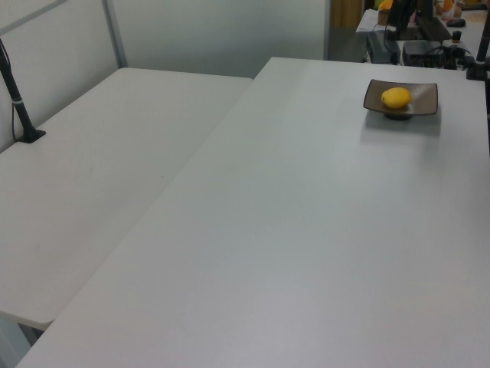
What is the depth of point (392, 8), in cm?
111.7
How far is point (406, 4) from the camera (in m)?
1.13
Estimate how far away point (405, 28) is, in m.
1.24
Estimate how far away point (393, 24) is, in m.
1.13
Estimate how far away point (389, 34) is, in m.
1.17
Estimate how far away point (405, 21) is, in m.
1.23
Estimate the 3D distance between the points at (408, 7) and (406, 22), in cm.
9.4
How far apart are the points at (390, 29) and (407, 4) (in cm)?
6.7
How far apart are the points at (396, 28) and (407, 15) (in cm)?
9.4
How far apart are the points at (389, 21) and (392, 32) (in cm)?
3.7
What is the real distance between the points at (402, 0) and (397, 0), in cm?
1.0
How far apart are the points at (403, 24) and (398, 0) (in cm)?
14.1
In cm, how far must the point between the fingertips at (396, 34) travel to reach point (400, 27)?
4.5
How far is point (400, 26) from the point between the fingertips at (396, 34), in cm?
4.5
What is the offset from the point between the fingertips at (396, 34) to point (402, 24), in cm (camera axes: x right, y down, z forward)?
2.2, -3.2, 2.4
